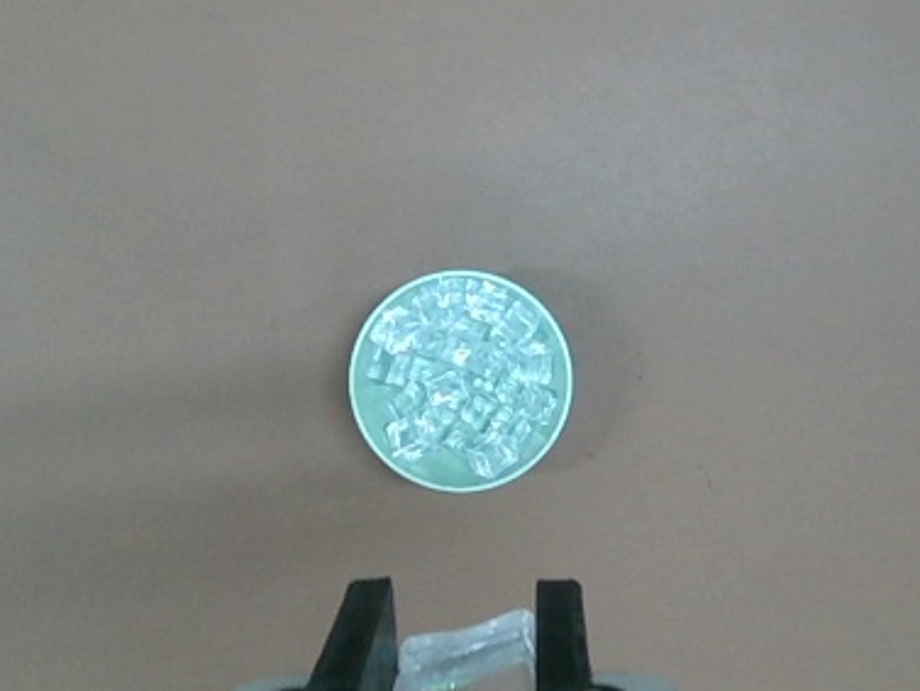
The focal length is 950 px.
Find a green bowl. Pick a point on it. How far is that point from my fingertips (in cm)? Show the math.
Where the fingertips would meet: pixel (463, 631), depth ≈ 16.4 cm
Green bowl: pixel (447, 472), depth ≈ 58.9 cm
Forward = object depth - fingertip depth = 58.9 - 16.4 = 42.5 cm
Right of the fingertips ≈ -3.7 cm
Down from the fingertips ≈ 5.6 cm
Total distance = sqrt(forward^2 + right^2 + down^2) = sqrt(42.5^2 + (-3.7)^2 + 5.6^2) = 43.0 cm
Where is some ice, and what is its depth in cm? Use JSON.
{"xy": [467, 680], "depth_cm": 16.3}
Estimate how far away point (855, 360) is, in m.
0.627
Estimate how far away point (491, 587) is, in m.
0.628
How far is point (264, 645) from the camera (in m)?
0.625
